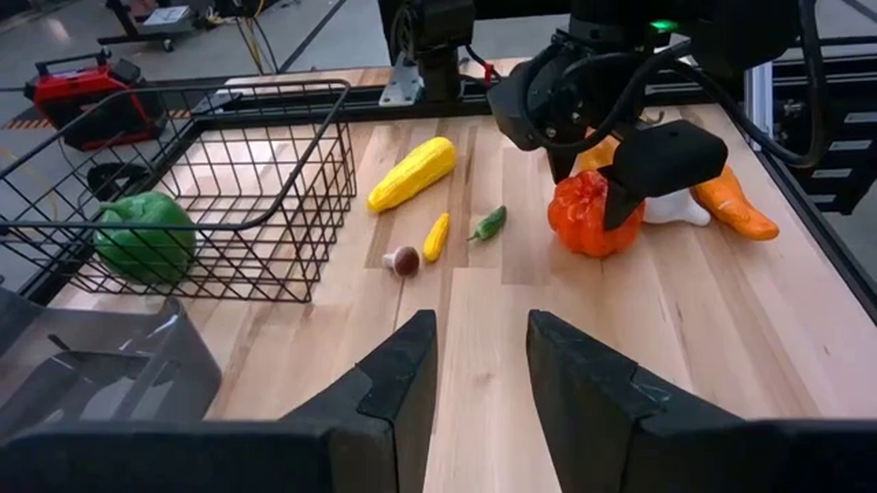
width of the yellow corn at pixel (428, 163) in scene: 37 mm
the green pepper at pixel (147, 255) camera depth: 399 mm
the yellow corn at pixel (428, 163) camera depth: 486 mm
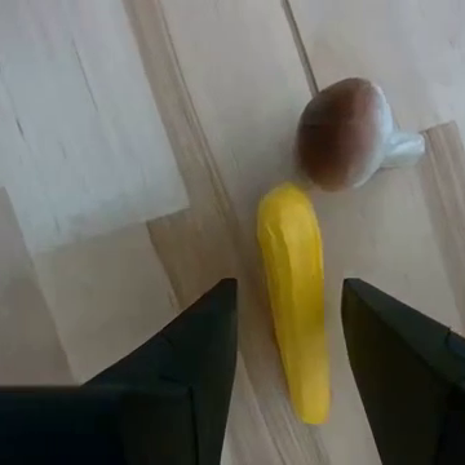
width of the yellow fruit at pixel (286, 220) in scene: 14 mm
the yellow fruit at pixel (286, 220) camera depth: 110 mm
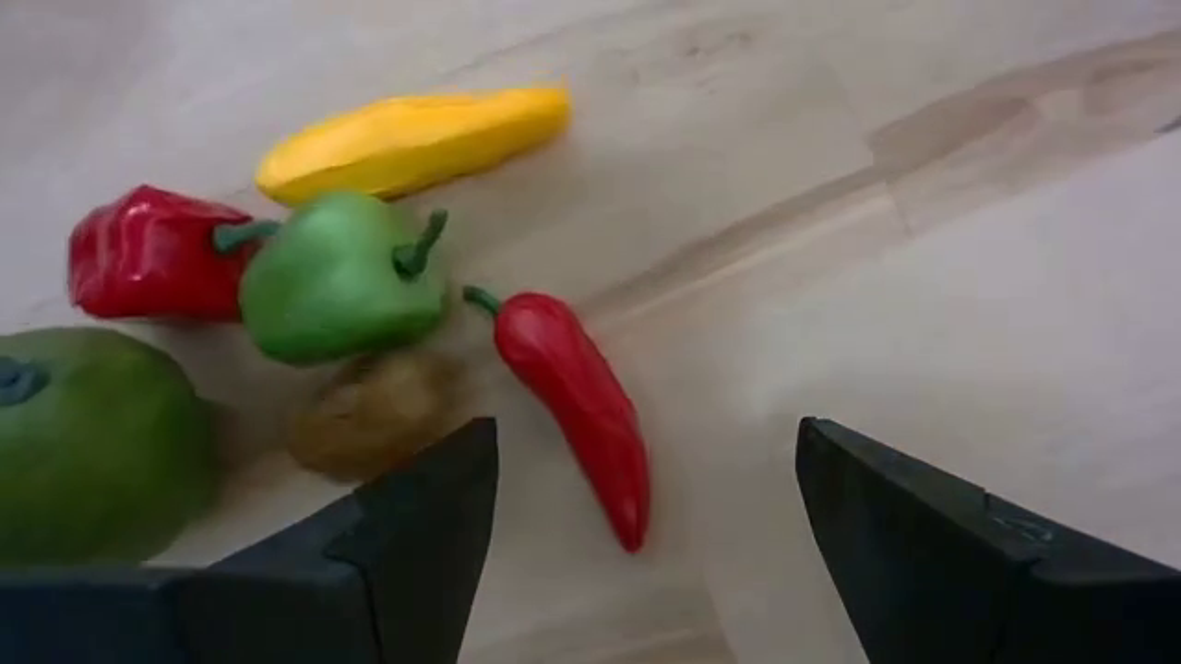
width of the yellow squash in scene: 17 mm
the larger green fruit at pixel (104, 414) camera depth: 94 mm
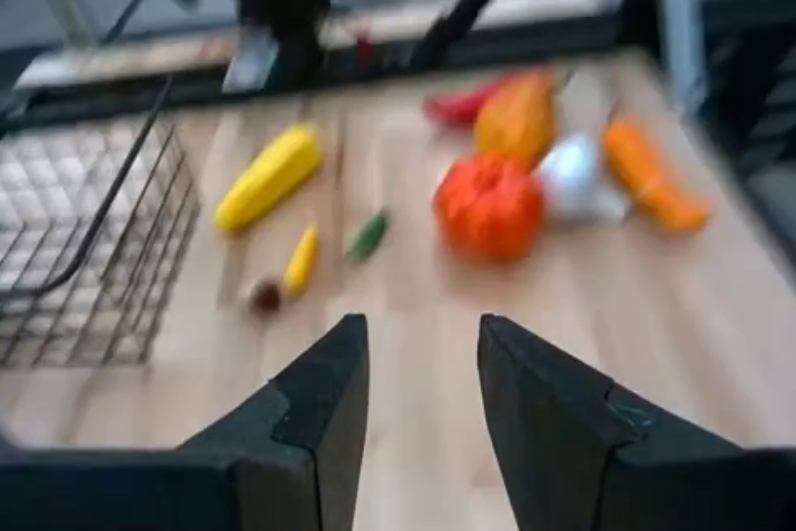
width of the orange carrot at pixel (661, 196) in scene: 33 mm
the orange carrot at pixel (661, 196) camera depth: 387 mm
